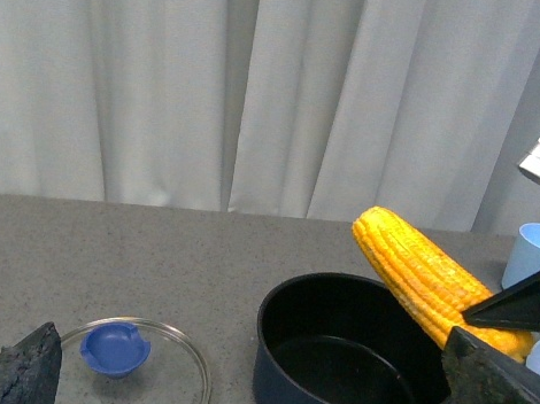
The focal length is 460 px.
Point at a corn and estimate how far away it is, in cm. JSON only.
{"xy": [422, 277], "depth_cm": 29.1}
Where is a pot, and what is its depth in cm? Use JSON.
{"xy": [351, 386], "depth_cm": 43.6}
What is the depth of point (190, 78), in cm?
61.1
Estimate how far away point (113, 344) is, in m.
0.404
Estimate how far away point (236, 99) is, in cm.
63.8
